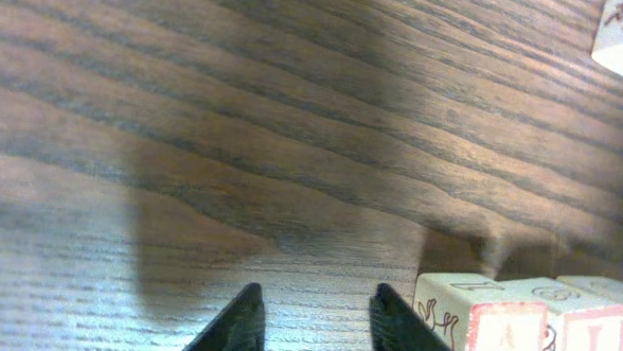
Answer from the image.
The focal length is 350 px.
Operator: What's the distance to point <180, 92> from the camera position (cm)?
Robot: 10.4
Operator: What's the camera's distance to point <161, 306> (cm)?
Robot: 10.5
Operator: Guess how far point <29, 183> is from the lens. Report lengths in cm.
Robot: 9.5
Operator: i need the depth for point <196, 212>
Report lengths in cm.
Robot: 10.7
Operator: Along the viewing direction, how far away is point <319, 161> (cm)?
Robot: 11.7
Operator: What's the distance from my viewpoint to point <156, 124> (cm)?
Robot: 10.3
